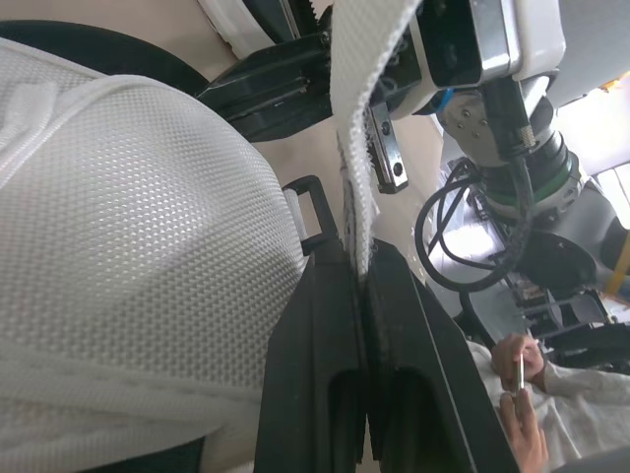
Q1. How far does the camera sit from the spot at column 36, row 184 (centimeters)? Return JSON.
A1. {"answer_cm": 7.0}

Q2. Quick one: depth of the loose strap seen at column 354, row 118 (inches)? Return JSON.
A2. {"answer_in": 2.7}

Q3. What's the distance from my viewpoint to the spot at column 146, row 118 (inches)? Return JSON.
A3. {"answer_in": 3.6}

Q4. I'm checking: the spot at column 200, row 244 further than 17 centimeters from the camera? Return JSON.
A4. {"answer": false}

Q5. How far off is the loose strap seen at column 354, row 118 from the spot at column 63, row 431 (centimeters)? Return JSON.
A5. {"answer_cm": 7.1}

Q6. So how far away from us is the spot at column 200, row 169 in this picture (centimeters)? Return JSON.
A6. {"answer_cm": 9.4}

